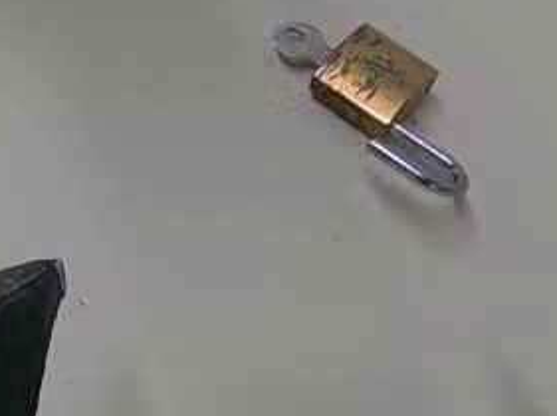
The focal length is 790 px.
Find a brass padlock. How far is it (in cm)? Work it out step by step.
Pixel: (371, 80)
Opposite edges: (357, 125), (419, 58)
Size in the image = √((419 - 357)² + (125 - 58)²) = 91 px
Physical size ≈ 2.4 cm
Distance from the camera = focal length · physical size / size in the image = 790 · 2.4 / 91 = 20.8 cm
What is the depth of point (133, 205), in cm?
18.0
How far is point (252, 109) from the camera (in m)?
0.196
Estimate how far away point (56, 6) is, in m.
0.205
